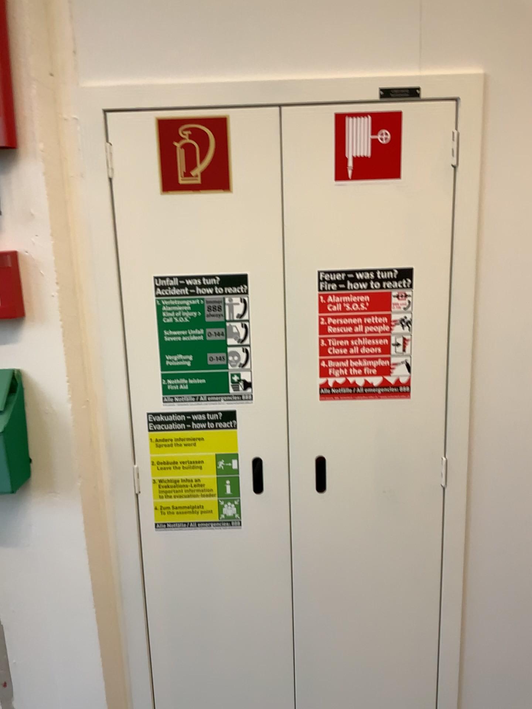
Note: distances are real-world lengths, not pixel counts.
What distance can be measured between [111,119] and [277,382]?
639mm

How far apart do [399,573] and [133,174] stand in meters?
1.07

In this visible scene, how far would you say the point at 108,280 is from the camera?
1252 millimetres

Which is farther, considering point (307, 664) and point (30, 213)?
point (307, 664)

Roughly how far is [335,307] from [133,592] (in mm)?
821

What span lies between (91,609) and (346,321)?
88 cm

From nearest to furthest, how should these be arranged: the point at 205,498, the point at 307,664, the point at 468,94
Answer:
1. the point at 468,94
2. the point at 205,498
3. the point at 307,664

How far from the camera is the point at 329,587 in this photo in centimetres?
138

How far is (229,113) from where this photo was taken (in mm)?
1183

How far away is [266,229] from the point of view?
4.03ft

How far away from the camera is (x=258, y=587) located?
139cm

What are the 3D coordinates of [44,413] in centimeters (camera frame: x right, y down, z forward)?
(-47, 14, 127)

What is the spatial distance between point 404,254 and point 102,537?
3.03ft

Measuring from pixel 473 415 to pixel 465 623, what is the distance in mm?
527

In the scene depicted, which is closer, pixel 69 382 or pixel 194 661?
pixel 69 382

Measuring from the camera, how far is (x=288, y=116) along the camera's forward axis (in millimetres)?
1183

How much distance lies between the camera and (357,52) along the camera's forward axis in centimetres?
117

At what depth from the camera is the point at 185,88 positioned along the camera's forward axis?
1.18 meters

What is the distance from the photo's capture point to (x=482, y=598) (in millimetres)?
1411

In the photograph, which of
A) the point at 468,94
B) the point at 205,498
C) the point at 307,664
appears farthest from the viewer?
the point at 307,664

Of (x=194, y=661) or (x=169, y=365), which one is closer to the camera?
(x=169, y=365)

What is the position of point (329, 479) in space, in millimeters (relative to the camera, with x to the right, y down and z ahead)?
(146, 298, 1333)

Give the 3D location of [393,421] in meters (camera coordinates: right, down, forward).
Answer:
(0.28, 0.16, 1.31)
